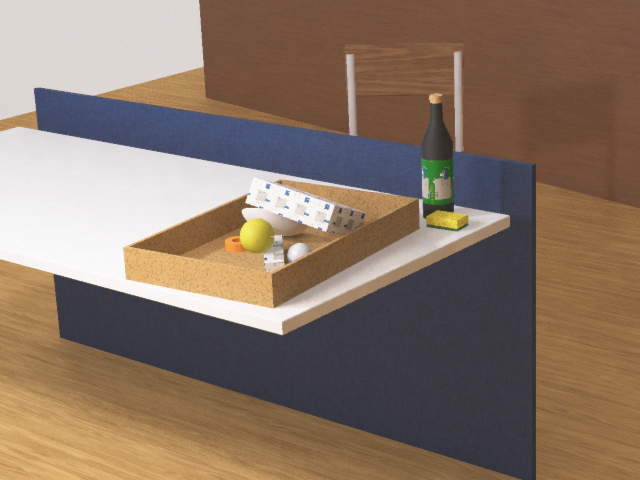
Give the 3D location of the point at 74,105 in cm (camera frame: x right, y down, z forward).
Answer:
(-76.9, -42.1, 467.3)

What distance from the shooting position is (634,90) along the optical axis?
6024 mm

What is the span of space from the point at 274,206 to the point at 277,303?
0.308 meters

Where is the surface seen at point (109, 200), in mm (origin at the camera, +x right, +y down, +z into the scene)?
(-549, -103, 3892)

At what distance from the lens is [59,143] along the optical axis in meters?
4.507

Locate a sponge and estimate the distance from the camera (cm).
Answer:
[447,220], 351.3 cm

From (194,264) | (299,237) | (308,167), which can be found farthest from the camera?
(308,167)

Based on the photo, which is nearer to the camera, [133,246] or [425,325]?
[133,246]

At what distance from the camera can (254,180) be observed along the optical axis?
3.344 metres

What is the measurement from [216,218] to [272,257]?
1.017 ft

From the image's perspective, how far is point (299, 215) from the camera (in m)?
3.278

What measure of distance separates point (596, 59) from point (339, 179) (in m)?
2.433

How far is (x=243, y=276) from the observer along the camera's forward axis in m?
3.094

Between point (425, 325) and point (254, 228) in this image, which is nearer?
point (254, 228)

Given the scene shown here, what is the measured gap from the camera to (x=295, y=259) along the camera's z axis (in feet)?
10.719

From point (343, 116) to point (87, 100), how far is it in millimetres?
3063

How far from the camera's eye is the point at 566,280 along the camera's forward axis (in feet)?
17.578

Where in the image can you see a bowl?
(275,221)

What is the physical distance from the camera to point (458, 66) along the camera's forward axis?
5249 mm
